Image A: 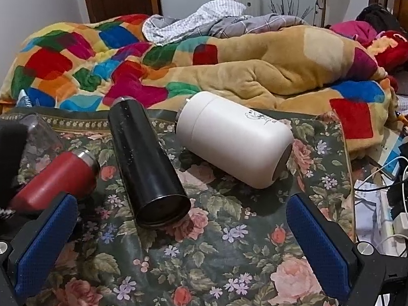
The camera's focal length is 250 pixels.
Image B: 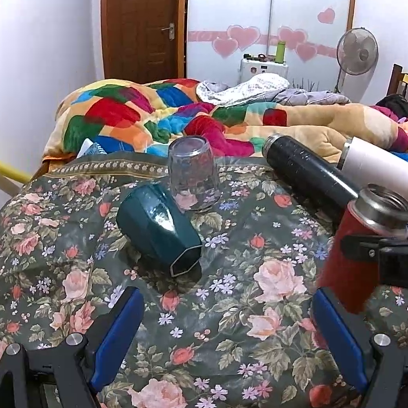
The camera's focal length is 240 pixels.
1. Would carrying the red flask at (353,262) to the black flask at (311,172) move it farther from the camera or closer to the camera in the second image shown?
Farther
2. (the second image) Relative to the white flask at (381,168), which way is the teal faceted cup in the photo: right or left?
Left
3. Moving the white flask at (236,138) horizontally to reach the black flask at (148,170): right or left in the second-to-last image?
Left
